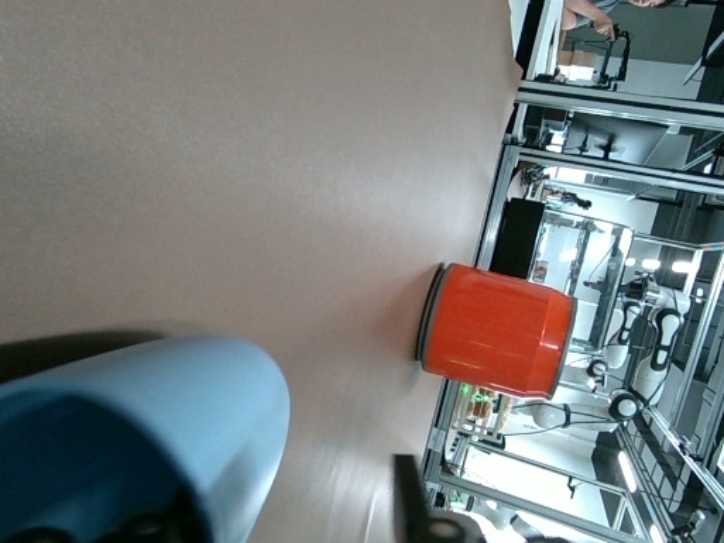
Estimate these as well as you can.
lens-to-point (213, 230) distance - 237 mm
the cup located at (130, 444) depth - 178 mm
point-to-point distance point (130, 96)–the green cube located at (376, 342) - not visible
